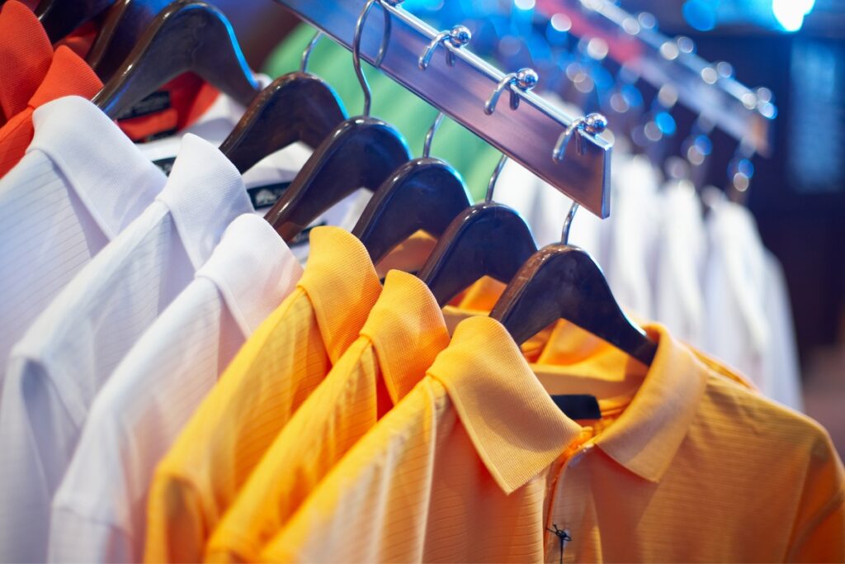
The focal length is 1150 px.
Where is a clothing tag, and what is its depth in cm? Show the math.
Location: (578, 406)
Opposite edges: (552, 399), (601, 412)
Apparent size = √((601 − 552)² + (412 − 399)²) = 51 px
Actual size ≈ 5.9 cm
Distance = focal length × actual size ÷ apparent size = 1150 × 5.9 ÷ 51 = 133.0 cm
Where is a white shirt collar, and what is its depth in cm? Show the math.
Location: (96, 161)
Opposite edges: (46, 103), (139, 213)
Apparent size = √((139 − 46)² + (213 − 103)²) = 144 px
Actual size ≈ 14.8 cm
Distance = focal length × actual size ÷ apparent size = 1150 × 14.8 ÷ 144 = 118.2 cm
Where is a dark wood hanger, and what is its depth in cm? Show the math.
Location: (568, 300)
Opposite edges: (512, 280), (656, 344)
Apparent size = √((656 − 512)² + (344 − 280)²) = 158 px
Actual size ≈ 17.1 cm
Distance = focal length × actual size ÷ apparent size = 1150 × 17.1 ÷ 158 = 124.5 cm
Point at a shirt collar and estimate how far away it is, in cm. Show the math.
Location: (502, 403)
Opposite edges: (458, 325), (540, 471)
Apparent size = √((540 − 458)² + (471 − 325)²) = 167 px
Actual size ≈ 16.8 cm
Distance = focal length × actual size ÷ apparent size = 1150 × 16.8 ÷ 167 = 115.7 cm
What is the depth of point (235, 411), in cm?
102.4
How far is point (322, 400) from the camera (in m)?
1.059
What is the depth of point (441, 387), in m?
1.116
